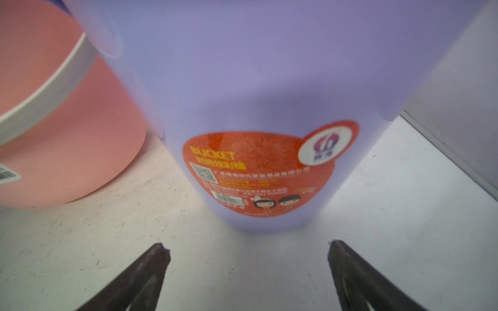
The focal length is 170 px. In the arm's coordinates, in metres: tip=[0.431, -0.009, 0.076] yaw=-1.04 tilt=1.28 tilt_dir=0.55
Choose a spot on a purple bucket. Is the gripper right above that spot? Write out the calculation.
Purple bucket: at (269, 80)
Where the gripper would land: (252, 282)
Offset right in the picture ≈ 0.012 m
Offset up in the picture ≈ 0.014 m
Picture right, in the arm's axes = (cos(yaw), sin(yaw)) = (cos(-1.04), sin(-1.04)) = (0.506, -0.862)
Picture up, in the arm's axes = (-sin(yaw), cos(yaw)) = (0.862, 0.506)
Move = offset right × picture right + offset up × picture up = 0.012 × (0.506, -0.862) + 0.014 × (0.862, 0.506) = (0.018, -0.003) m
New position = tip + move = (0.431, -0.009) + (0.018, -0.003) = (0.449, -0.012) m
Distance to move = √(0.018² + (-0.003)²) = 0.018 m
Lined up (within 0.02 m)? 0.018 < 0.02, so yes
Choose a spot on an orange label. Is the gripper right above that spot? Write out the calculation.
Orange label: at (259, 172)
Where the gripper would land: (252, 282)
Offset right in the picture ≈ 0.007 m
Offset up in the picture ≈ 0.017 m
Picture right, in the arm's axes = (cos(yaw), sin(yaw)) = (cos(-1.04), sin(-1.04)) = (0.506, -0.862)
Picture up, in the arm's axes = (-sin(yaw), cos(yaw)) = (0.862, 0.506)
Move = offset right × picture right + offset up × picture up = 0.007 × (0.506, -0.862) + 0.017 × (0.862, 0.506) = (0.018, 0.003) m
New position = tip + move = (0.431, -0.009) + (0.018, 0.003) = (0.449, -0.006) m
Distance to move = √(0.018² + 0.003²) = 0.018 m
Lined up (within 0.02 m)? 0.018 < 0.02, so yes
